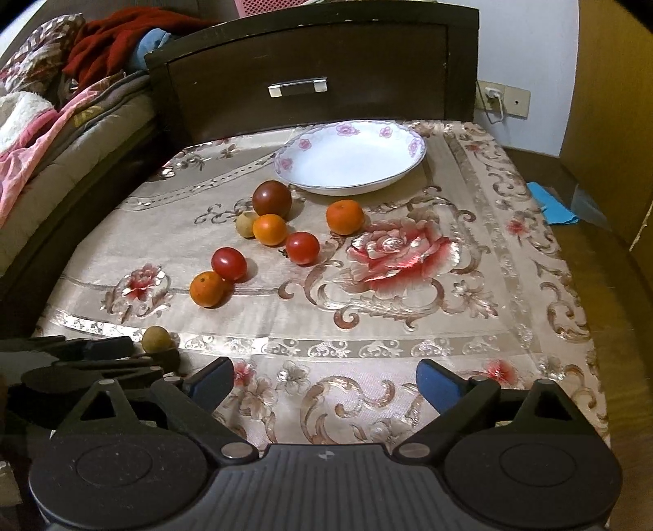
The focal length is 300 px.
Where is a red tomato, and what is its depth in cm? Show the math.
Location: (302, 246)
Opposite edges: (285, 248), (319, 248)
Apparent size = 319 - 285 = 34 px
Actual size: about 2.9 cm
Depth = focal length * actual size / apparent size = 300 * 2.9 / 34 = 25.6 cm
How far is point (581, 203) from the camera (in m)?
0.60
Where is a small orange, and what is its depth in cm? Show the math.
Location: (345, 216)
Opposite edges: (328, 224), (362, 210)
Apparent size = sqrt((362 - 328)^2 + (224 - 210)^2) = 37 px
Actual size: about 3.3 cm
Depth = focal length * actual size / apparent size = 300 * 3.3 / 37 = 26.8 cm
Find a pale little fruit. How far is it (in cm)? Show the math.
Location: (245, 220)
Opposite edges: (242, 236), (248, 211)
Apparent size = sqrt((248 - 242)^2 + (236 - 211)^2) = 26 px
Actual size: about 2.5 cm
Depth = focal length * actual size / apparent size = 300 * 2.5 / 26 = 28.8 cm
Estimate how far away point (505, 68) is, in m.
0.55
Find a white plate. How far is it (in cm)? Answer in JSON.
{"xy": [352, 157], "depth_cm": 35.9}
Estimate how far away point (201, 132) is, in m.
0.46
